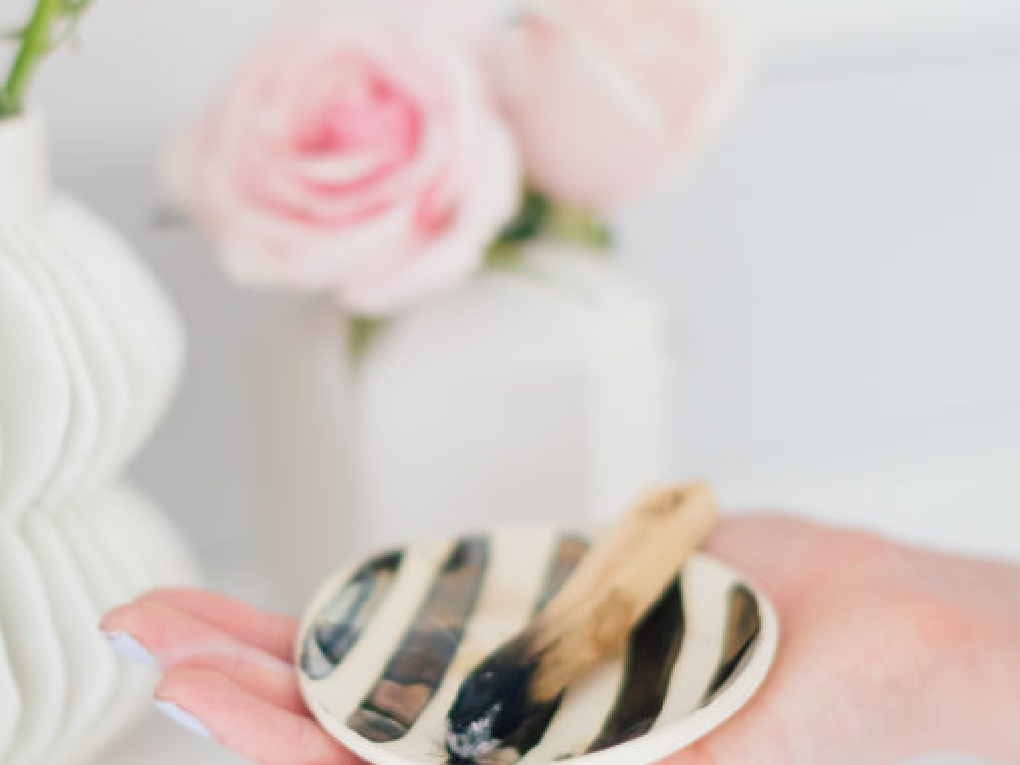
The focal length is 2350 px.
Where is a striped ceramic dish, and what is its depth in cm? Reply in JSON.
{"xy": [488, 599], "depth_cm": 54.0}
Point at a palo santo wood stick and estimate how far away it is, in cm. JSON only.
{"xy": [577, 625], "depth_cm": 52.2}
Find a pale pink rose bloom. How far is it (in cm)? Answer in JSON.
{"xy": [353, 159], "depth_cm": 58.6}
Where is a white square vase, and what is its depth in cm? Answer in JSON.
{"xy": [460, 411], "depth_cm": 60.9}
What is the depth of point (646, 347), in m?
0.626
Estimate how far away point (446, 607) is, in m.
0.535
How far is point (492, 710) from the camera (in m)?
0.493
